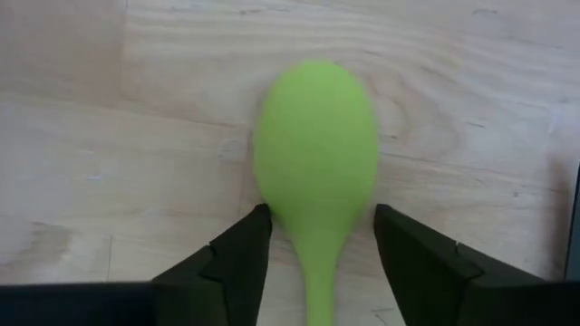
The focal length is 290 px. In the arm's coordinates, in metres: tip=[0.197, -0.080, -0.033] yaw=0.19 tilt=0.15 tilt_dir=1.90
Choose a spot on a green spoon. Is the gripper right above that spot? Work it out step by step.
Green spoon: pixel (315, 172)
Spot straight below the gripper: (319, 217)
Gap right in the image ≈ -0.002 m
Gap up in the image ≈ 0.022 m
Image right, in the arm's axes = (cos(yaw), sin(yaw)) = (cos(0.19), sin(0.19)) = (0.982, 0.189)
Image up, in the arm's axes = (-sin(yaw), cos(yaw)) = (-0.189, 0.982)
Move = gap right * image right + gap up * image up = -0.002 * (0.982, 0.189) + 0.022 * (-0.189, 0.982) = (-0.006, 0.021) m
New position = tip + move = (0.197, -0.080) + (-0.006, 0.021) = (0.191, -0.059) m
Length of the move = sqrt((-0.006)^2 + 0.021^2) = 0.022 m
Lined up (within 0.02 m)? 0.022 >= 0.02, so no
